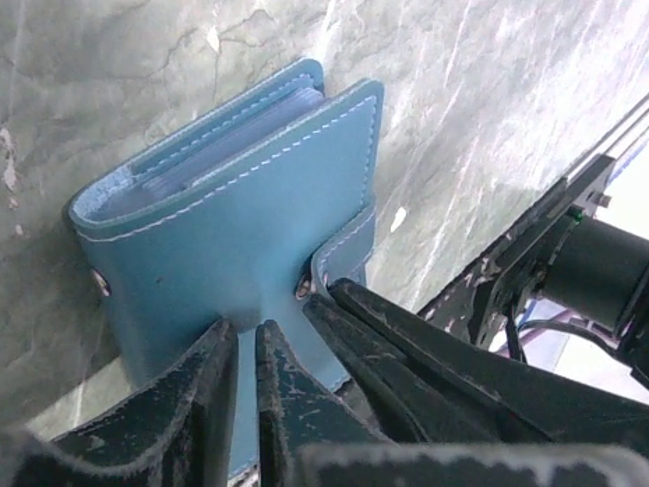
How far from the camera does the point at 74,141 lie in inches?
4.20

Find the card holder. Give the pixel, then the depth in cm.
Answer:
(235, 218), 12.7 cm

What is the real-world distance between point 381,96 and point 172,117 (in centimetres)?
5.1

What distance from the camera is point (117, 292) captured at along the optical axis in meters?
0.117

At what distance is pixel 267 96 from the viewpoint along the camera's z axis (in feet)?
0.457

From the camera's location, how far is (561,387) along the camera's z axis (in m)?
0.121

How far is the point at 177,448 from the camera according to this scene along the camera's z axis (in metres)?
0.072

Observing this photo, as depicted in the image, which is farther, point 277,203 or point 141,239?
point 277,203

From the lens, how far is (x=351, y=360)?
0.146 metres

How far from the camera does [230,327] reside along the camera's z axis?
0.139m

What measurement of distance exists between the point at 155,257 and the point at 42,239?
2.1cm

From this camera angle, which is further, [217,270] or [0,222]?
[217,270]

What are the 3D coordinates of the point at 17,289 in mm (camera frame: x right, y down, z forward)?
(-59, 9, 109)

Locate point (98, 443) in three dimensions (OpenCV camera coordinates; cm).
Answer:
(-2.8, 2.5, 7.2)

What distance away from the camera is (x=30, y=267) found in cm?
11.0

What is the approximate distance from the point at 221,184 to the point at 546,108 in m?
0.249

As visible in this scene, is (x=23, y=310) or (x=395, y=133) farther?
(x=395, y=133)

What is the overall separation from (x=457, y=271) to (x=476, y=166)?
66mm
